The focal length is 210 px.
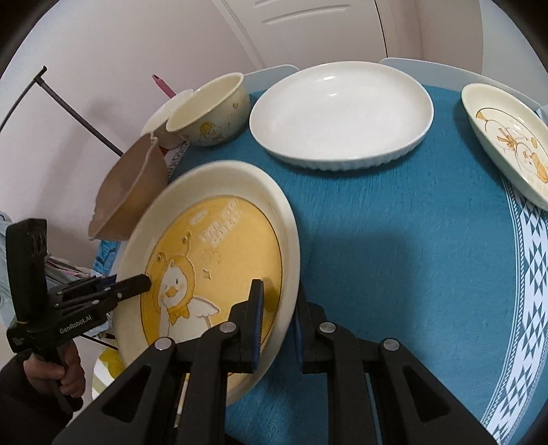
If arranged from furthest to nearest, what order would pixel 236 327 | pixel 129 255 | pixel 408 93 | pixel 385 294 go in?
pixel 129 255
pixel 408 93
pixel 385 294
pixel 236 327

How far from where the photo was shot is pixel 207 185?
0.176 m

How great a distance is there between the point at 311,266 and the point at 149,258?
0.538ft

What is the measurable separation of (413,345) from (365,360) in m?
0.049

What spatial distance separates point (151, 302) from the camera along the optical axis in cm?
16.5

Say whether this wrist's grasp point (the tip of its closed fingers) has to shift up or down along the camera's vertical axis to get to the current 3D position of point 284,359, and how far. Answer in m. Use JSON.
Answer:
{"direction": "down", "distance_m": 0.038}

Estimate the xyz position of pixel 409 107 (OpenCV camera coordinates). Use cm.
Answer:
(12.5, -11.8, 13.8)

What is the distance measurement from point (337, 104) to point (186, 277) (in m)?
0.222

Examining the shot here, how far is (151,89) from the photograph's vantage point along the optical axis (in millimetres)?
578

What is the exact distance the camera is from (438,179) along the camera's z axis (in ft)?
0.365

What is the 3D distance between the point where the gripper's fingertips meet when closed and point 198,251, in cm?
7.7

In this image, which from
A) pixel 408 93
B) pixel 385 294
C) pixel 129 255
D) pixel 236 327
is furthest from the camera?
pixel 129 255

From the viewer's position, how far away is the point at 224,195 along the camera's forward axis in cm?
17.4

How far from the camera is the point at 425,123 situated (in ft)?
0.379

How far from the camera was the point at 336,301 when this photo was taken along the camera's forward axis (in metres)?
0.112

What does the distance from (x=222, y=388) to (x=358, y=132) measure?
0.634 feet

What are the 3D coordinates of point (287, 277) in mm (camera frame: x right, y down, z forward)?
(6, 20, 99)

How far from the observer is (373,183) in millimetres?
133

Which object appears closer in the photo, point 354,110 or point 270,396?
point 270,396

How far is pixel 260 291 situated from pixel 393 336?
0.076 m

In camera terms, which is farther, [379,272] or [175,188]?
[175,188]

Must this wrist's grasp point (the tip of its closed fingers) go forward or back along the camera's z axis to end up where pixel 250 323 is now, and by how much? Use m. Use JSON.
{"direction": "back", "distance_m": 0.048}

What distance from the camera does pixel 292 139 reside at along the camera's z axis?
18.0cm

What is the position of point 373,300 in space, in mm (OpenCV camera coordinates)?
(54, 36, 102)

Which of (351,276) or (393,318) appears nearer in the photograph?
(393,318)

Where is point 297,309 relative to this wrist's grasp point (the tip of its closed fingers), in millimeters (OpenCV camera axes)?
(9, -3, -40)

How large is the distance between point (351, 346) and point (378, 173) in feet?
0.395
